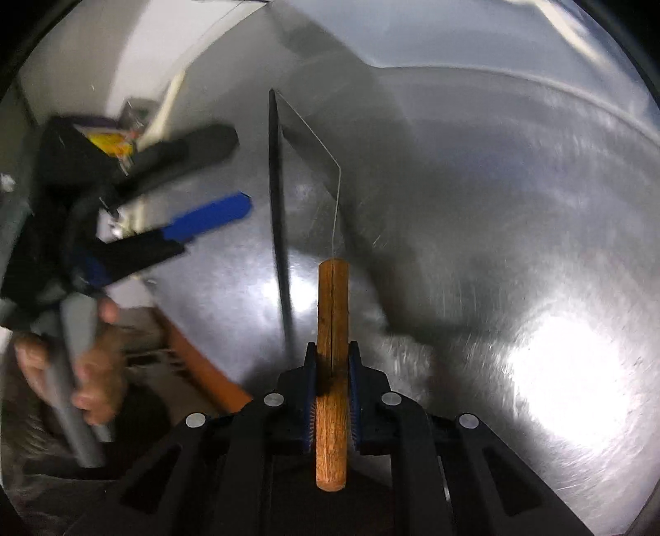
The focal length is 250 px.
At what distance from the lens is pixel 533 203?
89 mm

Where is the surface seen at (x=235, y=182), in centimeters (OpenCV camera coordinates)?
(-9.4, -10.3, 22.5)

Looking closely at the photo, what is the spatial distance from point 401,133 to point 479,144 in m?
0.046

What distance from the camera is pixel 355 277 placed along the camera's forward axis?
0.154 m

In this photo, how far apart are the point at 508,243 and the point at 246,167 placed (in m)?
0.223

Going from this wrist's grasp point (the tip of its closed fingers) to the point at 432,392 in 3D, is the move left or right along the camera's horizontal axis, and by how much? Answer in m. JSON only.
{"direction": "right", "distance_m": 0.057}

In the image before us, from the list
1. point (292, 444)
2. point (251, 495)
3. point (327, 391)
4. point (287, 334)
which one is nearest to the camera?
point (251, 495)

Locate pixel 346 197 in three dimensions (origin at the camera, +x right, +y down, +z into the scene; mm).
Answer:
(10, -55, 154)

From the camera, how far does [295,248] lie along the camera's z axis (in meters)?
0.182

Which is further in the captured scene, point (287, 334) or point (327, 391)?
point (287, 334)

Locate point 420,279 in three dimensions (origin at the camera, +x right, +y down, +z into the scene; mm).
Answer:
(48, -3, 130)

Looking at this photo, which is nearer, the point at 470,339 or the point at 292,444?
the point at 292,444

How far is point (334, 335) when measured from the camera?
111 millimetres

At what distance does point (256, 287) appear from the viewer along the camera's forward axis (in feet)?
0.700

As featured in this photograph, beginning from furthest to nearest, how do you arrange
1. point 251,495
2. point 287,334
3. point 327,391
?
point 287,334 > point 327,391 > point 251,495

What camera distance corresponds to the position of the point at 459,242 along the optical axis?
115mm

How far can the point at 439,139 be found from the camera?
0.371 feet

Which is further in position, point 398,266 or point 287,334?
point 287,334

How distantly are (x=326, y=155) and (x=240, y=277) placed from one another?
13.5 cm

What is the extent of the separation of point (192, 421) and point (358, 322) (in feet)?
0.370

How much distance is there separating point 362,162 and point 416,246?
0.063m

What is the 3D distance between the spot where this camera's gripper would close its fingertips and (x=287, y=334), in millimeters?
75

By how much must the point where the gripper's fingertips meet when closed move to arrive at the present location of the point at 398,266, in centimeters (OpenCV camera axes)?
(3.6, -4.7, 0.8)

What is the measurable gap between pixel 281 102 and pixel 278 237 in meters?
0.128

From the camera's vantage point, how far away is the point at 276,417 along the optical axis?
70 millimetres

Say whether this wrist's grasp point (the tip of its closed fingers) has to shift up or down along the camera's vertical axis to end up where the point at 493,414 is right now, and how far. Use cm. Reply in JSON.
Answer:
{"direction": "down", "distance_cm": 3.5}

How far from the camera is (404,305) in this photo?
13.6cm
